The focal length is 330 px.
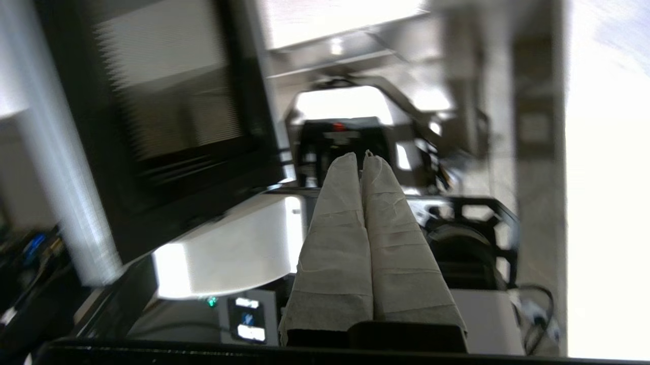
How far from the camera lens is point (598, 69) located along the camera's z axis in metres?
0.328

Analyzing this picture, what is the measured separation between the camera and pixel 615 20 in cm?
30.9

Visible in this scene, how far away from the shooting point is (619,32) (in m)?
0.311

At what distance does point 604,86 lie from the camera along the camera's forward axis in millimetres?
331

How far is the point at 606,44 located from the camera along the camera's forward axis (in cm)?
31.9

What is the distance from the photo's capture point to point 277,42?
16.84 inches

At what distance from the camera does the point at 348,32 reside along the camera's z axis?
0.397 m

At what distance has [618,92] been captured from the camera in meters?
0.328

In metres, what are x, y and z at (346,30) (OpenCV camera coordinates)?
(0.025, -0.186, 0.396)

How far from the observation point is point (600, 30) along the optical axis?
0.316 m
